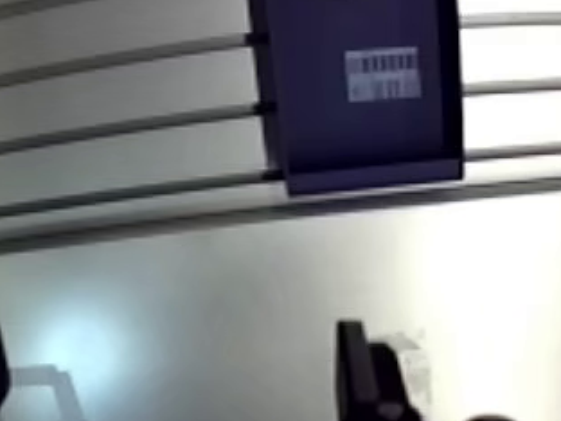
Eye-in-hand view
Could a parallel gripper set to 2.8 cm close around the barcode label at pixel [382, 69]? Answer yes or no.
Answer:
no
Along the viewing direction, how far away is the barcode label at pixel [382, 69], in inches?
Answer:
approximately 18.1 in
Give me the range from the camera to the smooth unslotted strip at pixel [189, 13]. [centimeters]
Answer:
approximately 44.7 cm
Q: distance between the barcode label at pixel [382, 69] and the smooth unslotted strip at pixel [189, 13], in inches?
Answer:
approximately 5.4 in
